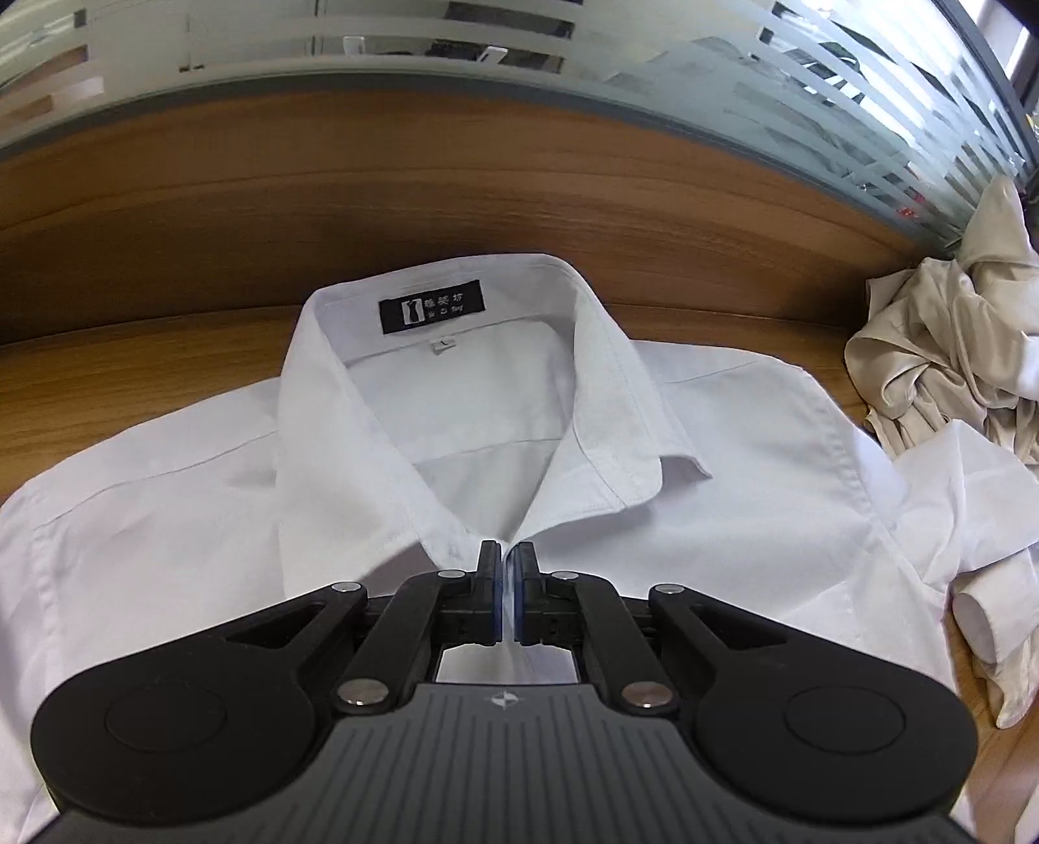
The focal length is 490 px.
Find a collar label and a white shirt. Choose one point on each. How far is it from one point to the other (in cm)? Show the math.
Collar label: at (434, 306), depth ≈ 25.9 cm
White shirt: at (643, 464), depth ≈ 19.0 cm
Offset in the image plane ≈ 12.6 cm
Depth offset = 25.9 - 19.0 = 6.9 cm
Straight-line distance = √(offset in the image plane² + depth offset²) = √(12.6² + 6.9²) = 14.4 cm
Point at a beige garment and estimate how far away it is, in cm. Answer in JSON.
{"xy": [914, 388], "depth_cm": 33.4}
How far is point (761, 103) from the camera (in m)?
0.214
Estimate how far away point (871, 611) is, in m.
0.223
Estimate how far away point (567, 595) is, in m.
0.098
